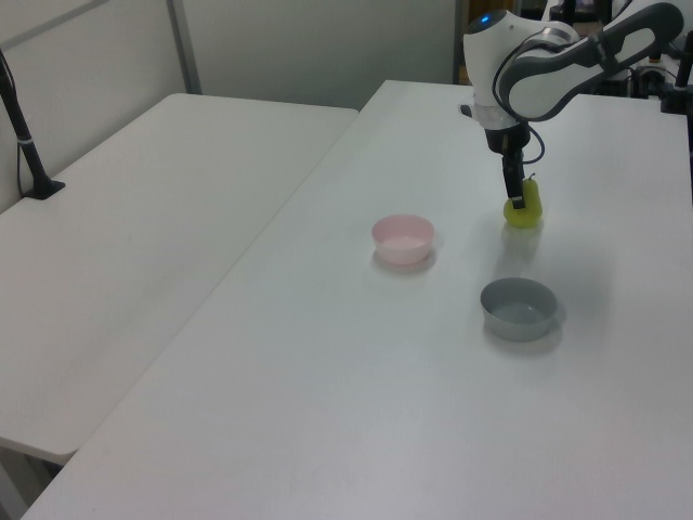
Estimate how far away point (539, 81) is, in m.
0.945
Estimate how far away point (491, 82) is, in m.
1.066
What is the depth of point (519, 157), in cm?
118.1
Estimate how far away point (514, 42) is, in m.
1.031
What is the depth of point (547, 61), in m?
0.940
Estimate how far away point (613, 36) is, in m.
0.882
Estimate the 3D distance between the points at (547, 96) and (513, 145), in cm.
19.6
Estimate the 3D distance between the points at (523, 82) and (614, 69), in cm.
12.2
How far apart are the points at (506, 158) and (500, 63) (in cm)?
18.3
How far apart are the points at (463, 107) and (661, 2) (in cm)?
38.6
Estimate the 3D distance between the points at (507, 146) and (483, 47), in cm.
19.0
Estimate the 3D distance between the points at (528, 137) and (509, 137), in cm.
4.4
